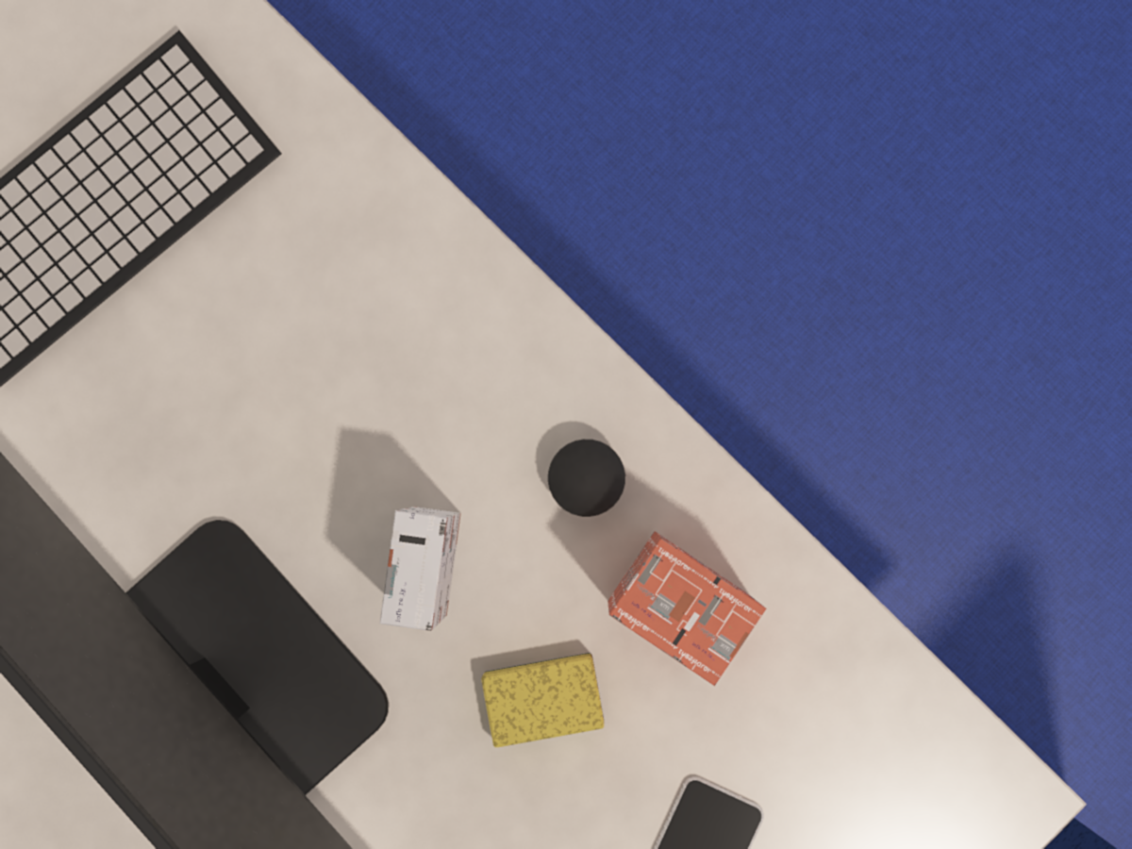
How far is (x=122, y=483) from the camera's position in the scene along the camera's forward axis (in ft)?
5.638

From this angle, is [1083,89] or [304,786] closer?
[304,786]

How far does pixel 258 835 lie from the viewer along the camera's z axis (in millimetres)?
1390

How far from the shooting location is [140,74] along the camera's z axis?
171.2 cm

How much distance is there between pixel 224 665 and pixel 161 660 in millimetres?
180

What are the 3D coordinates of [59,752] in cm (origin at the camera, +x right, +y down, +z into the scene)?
(-41.2, 26.7, 171.4)

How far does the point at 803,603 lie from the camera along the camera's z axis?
1709mm

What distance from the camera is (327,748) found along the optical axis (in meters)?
1.701

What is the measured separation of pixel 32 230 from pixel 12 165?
62mm

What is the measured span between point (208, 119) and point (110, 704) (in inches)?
22.48

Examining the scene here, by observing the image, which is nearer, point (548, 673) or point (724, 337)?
point (548, 673)

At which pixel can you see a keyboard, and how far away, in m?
[117, 193], 1.707 m

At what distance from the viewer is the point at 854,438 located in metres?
2.387

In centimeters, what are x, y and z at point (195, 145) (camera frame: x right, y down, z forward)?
(-30.1, -22.6, 170.9)

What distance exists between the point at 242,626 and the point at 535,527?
0.250m

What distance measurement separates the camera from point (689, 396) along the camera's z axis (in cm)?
239.0

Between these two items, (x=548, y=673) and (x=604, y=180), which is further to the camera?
(x=604, y=180)

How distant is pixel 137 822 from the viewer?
1214mm
